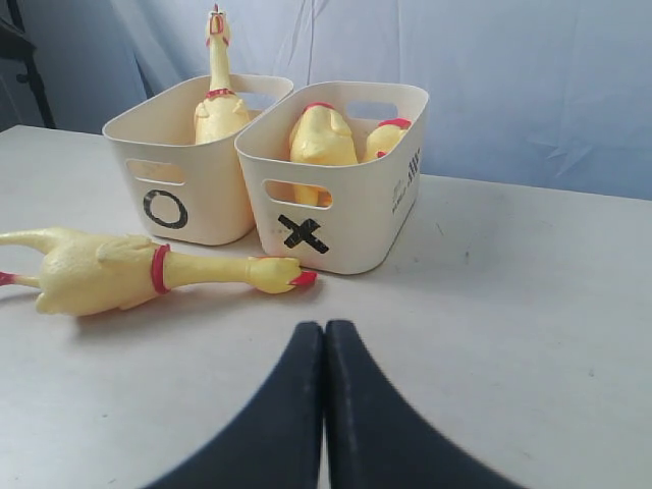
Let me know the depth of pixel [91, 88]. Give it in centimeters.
approximately 118.5 centimeters
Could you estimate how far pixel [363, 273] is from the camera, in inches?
approximately 22.2 inches
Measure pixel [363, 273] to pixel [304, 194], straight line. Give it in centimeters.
approximately 11.2 centimeters
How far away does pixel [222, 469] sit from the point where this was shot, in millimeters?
approximately 63 millimeters
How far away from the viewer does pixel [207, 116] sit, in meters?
approximately 0.622 meters
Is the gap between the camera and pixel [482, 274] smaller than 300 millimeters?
no
